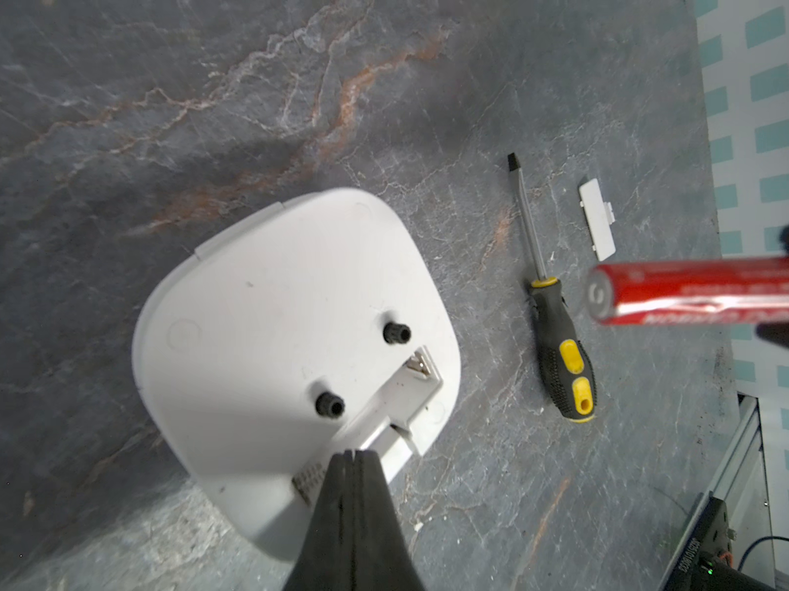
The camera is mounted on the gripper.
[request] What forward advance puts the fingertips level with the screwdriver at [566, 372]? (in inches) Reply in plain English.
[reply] Measured along the approach axis, the fingertips are short of the screwdriver at [566, 372] by 3.5in.
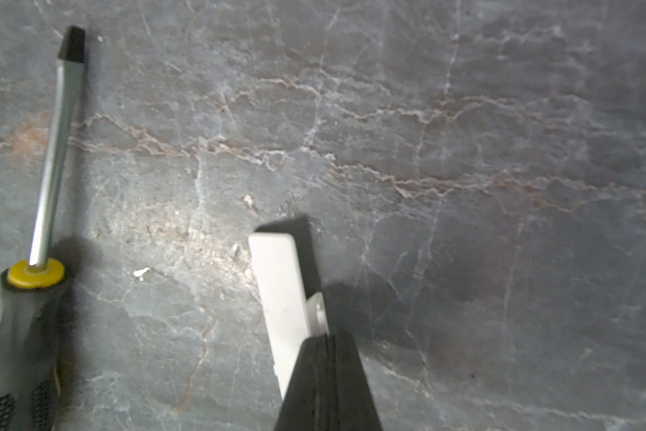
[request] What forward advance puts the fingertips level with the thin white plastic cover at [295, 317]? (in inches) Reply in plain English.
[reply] Measured along the approach axis, the fingertips are short of the thin white plastic cover at [295, 317] by 0.4in.
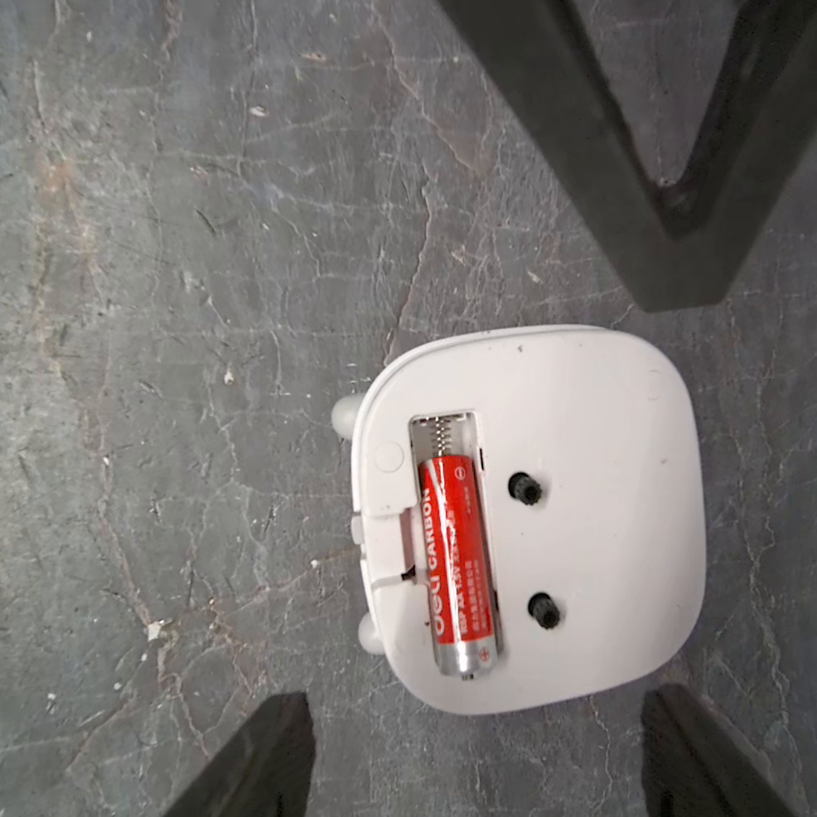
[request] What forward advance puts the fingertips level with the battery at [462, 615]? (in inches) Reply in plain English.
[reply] Measured along the approach axis, the fingertips are short of the battery at [462, 615] by 1.6in.
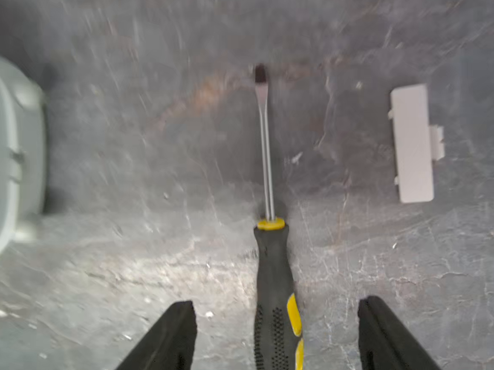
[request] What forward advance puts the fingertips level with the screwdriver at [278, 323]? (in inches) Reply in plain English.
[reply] Measured along the approach axis, the fingertips are short of the screwdriver at [278, 323] by 1.1in.
